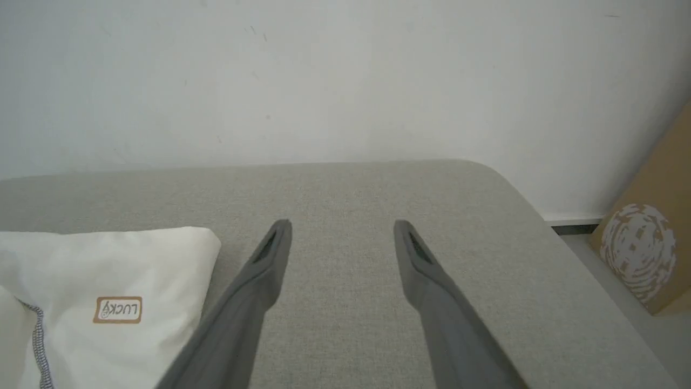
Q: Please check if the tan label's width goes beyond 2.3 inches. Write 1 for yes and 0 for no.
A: 0
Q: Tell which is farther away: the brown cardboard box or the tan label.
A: brown cardboard box
